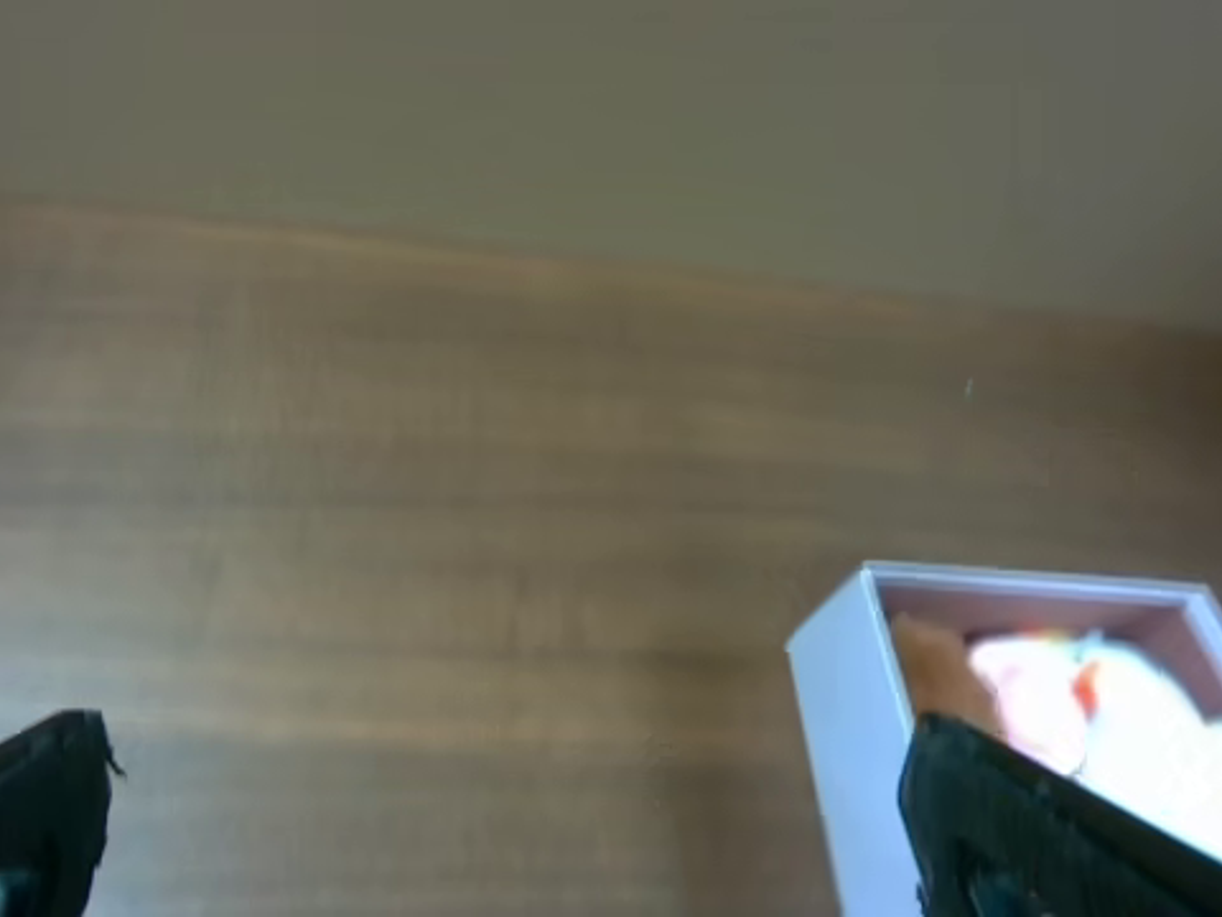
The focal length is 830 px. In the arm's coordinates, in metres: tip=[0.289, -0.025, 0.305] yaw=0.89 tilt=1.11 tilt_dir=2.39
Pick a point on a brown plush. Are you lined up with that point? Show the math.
Brown plush: at (948, 691)
Going straight down, the gripper lands: below the picture
Offset right in the picture ≈ 0.232 m
Offset up in the picture ≈ 0.111 m
Picture right, in the arm's axes = (cos(yaw), sin(yaw)) = (cos(0.89), sin(0.89)) = (0.629, 0.777)
Picture up, in the arm's axes = (-sin(yaw), cos(yaw)) = (-0.777, 0.629)
Move = offset right × picture right + offset up × picture up = 0.232 × (0.629, 0.777) + 0.111 × (-0.777, 0.629) = (0.060, 0.250) m
Target = tip + move = (0.289, -0.025) + (0.060, 0.250) = (0.349, 0.225) m
Distance to move = √(0.060² + 0.250²) = 0.257 m
Lined up (within 0.02 m)? 0.257 ≥ 0.02, so no
